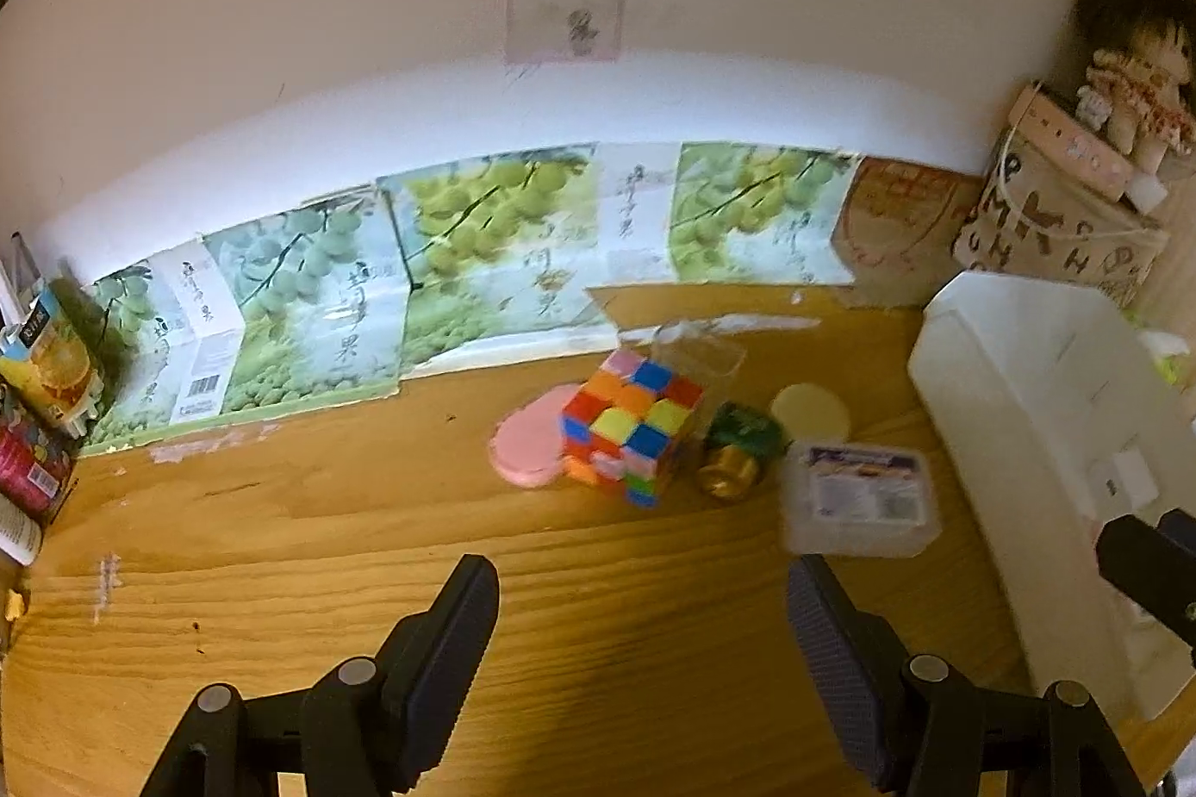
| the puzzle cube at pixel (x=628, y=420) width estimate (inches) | 2.3 |
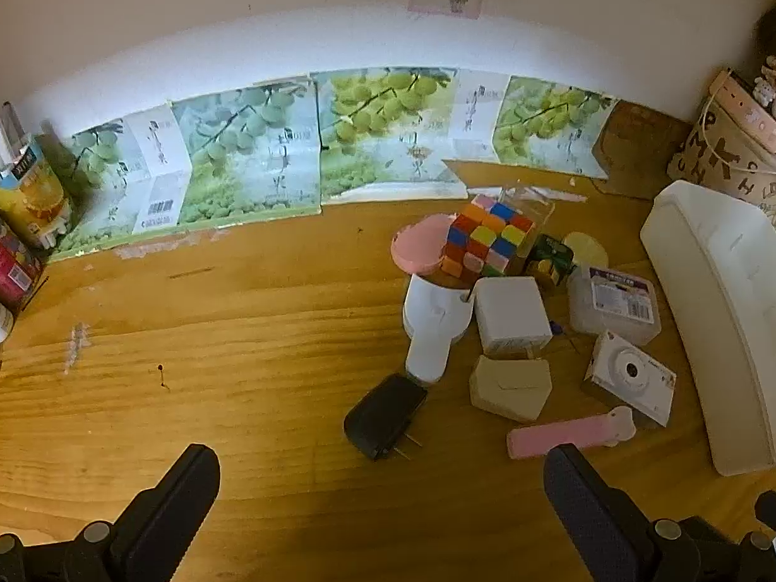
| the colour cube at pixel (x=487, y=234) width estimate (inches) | 2.2 |
